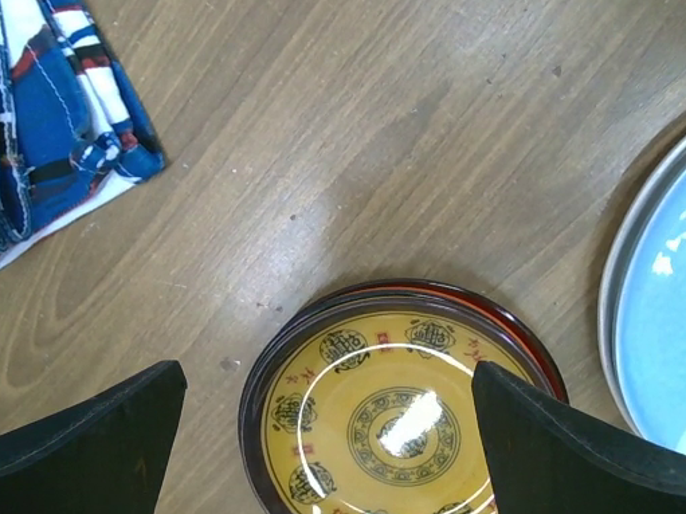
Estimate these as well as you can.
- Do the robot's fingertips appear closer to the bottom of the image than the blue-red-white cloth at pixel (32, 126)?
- yes
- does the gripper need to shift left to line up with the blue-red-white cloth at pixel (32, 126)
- yes
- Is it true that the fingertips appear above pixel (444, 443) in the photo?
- yes
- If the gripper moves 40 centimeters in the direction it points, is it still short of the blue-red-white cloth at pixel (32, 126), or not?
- no
